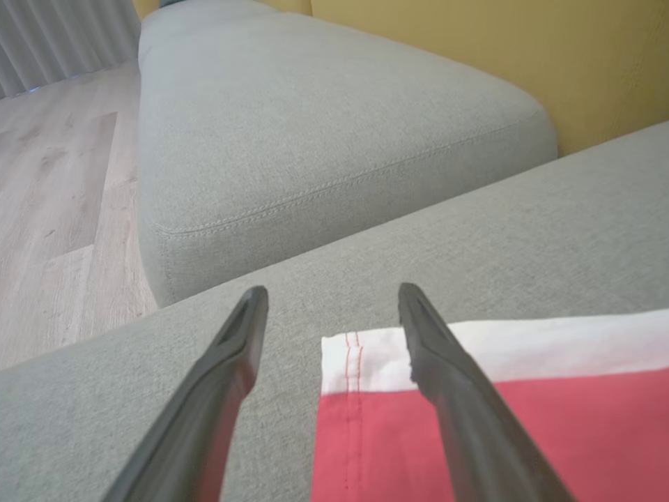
(1) Estimate the real-world distance between the point at (304, 348) and the point at (101, 33). Measure in cm.
Solution: About 344.4 centimeters.
(2) I need to know: is the point at (101, 33) nearer the camera than the point at (605, 381) is?
Solution: No
(3) Quick one: the point at (68, 64) or the point at (304, 348), which is farther out from the camera?
Solution: It would be the point at (68, 64).
(4) between the point at (554, 264) and the point at (450, 360) which is further from camera
Solution: My answer is the point at (554, 264).
(5) need distance the point at (124, 263) to the point at (605, 381)
Measure in cm.
Solution: 95.3 centimeters
(6) How far does the point at (124, 263) lie from the point of view of this shot (cm)?
Solution: The point at (124, 263) sits about 83.8 centimeters away.
